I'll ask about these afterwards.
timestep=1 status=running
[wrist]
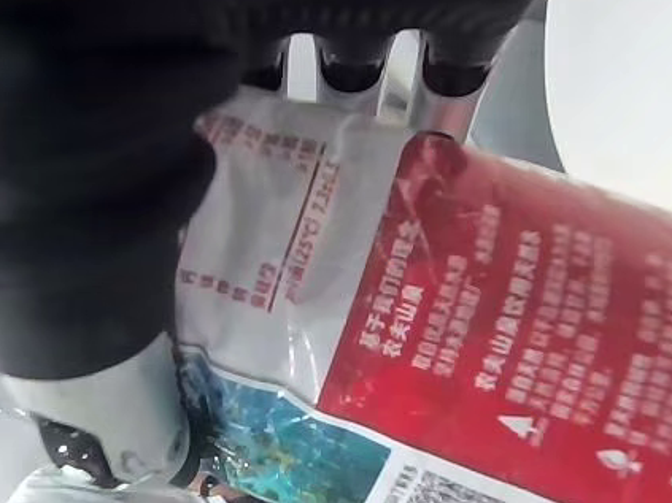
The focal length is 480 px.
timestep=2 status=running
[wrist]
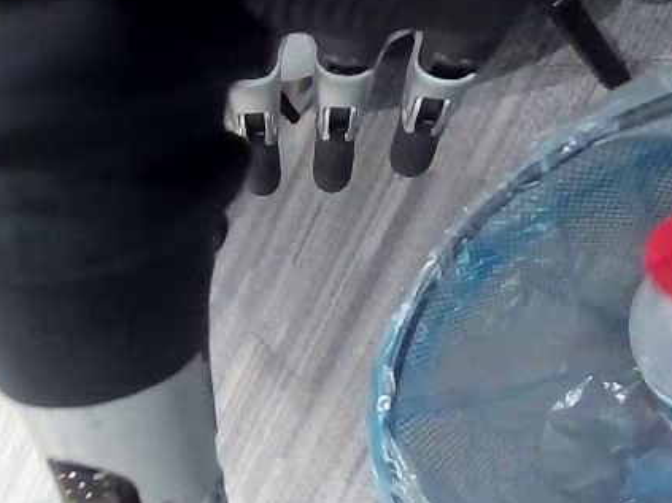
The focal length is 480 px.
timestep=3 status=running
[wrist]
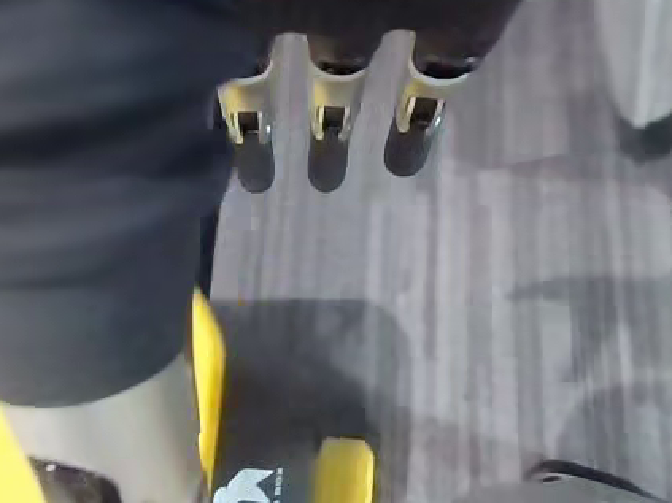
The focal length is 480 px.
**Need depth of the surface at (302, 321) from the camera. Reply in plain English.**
The camera is 70.9 centimetres from the surface at (302, 321).

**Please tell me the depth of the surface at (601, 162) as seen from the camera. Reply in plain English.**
Roughly 64.0 centimetres from the viewpoint.

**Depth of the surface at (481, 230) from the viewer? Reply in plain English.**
Roughly 66.0 centimetres.

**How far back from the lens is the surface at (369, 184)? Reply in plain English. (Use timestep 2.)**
73.6 centimetres from the camera.

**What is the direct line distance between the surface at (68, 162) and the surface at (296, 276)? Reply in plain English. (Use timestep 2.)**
About 73.1 centimetres, straight-line.

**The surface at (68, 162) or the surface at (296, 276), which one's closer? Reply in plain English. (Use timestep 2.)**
Should be the surface at (68, 162).

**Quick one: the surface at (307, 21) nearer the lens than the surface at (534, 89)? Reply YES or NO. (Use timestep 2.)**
YES

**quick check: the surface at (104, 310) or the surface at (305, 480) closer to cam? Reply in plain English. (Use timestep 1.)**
The surface at (104, 310) is closest.

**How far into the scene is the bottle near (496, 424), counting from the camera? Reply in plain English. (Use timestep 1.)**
It's 8.3 centimetres away.

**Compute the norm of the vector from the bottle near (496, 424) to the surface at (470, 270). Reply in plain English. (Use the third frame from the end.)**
I'd say 2.7 centimetres.

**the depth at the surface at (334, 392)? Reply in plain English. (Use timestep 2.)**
Roughly 64.8 centimetres from the viewpoint.

